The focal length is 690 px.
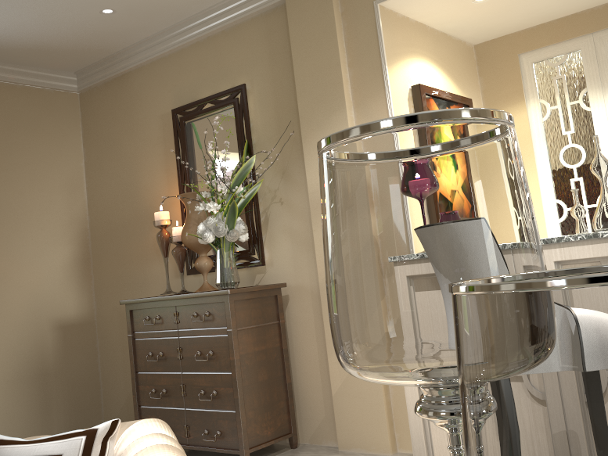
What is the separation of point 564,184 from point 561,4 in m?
0.95

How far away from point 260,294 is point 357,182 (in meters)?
2.69

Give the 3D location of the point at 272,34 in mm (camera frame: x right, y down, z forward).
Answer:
(-166, -1033, 3635)

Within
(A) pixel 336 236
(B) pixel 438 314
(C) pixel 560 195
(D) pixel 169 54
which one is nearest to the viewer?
(B) pixel 438 314

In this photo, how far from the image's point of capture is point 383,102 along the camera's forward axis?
3237mm

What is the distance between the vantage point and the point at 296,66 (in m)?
3.47

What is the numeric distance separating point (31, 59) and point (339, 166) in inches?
159

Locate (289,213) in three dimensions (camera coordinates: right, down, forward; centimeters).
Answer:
(-7, -8, 359)

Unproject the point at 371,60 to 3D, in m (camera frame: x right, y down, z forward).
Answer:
(0.32, -0.79, 3.27)

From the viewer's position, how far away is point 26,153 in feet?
14.2

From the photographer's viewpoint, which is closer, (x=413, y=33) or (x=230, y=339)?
(x=230, y=339)

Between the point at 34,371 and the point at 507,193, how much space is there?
4.05m

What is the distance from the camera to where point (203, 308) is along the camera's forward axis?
3360 millimetres

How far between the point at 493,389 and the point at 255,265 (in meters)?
3.17

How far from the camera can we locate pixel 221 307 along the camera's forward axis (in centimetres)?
328

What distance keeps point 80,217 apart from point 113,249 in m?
0.36

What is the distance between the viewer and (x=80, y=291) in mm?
4549

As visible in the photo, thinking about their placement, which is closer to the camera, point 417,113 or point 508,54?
point 417,113

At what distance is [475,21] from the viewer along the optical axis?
3.68 metres

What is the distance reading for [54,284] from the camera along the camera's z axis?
440cm

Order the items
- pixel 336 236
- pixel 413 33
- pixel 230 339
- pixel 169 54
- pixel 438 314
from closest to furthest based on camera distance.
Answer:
pixel 438 314 → pixel 336 236 → pixel 230 339 → pixel 413 33 → pixel 169 54

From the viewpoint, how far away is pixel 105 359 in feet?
15.0

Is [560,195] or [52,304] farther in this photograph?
[52,304]
